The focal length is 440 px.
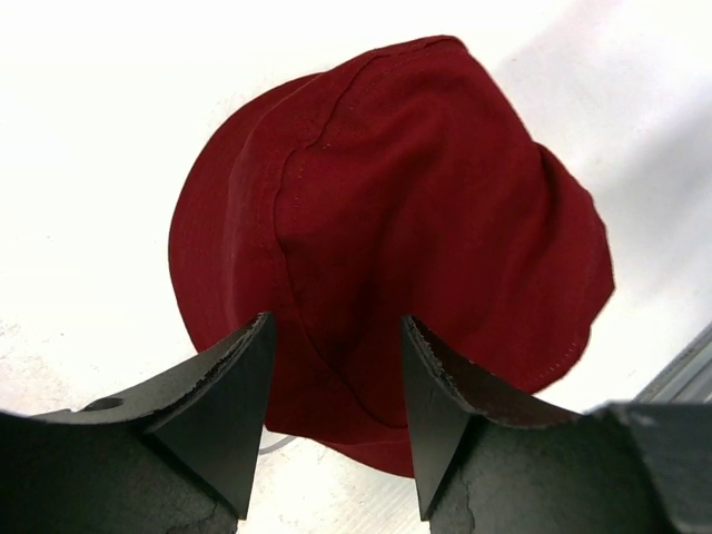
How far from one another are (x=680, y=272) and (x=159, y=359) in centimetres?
35.7

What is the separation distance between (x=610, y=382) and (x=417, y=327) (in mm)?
244

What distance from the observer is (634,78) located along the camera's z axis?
309 millimetres

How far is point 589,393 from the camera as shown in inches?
11.73

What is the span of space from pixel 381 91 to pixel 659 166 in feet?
0.864

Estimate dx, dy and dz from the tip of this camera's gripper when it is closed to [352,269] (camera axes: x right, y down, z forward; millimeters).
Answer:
(4, -18, 8)

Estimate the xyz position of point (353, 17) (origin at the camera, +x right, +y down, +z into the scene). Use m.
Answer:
(0.000, -0.160, 0.272)

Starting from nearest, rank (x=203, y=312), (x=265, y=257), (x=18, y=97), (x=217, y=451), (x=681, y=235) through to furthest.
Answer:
(x=217, y=451), (x=265, y=257), (x=203, y=312), (x=18, y=97), (x=681, y=235)

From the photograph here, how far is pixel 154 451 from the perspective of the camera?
0.060 metres

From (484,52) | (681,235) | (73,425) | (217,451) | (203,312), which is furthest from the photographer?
(681,235)

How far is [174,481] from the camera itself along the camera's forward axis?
0.067m

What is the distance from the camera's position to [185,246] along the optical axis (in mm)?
175

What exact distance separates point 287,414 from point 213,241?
72 millimetres

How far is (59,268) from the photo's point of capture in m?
0.240

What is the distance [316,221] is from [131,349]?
0.160 metres

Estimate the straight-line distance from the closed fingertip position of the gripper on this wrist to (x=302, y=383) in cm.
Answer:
3.0

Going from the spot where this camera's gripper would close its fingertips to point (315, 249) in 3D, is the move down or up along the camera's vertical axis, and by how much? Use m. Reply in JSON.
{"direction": "up", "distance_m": 0.025}

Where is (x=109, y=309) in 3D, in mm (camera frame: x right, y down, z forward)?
(-137, 21, 244)

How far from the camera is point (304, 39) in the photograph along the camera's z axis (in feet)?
0.874

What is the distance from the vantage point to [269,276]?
0.151 metres

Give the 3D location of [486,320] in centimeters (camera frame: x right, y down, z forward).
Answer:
(5.2, 1.9, 17.3)

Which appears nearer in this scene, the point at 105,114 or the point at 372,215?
the point at 372,215

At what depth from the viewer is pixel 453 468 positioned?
7.1cm

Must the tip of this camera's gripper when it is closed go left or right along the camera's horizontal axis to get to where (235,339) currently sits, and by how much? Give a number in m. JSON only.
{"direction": "left", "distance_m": 0.026}

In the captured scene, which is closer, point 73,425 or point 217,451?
point 73,425

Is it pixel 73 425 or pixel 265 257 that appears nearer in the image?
pixel 73 425

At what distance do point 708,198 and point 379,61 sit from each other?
0.302 metres
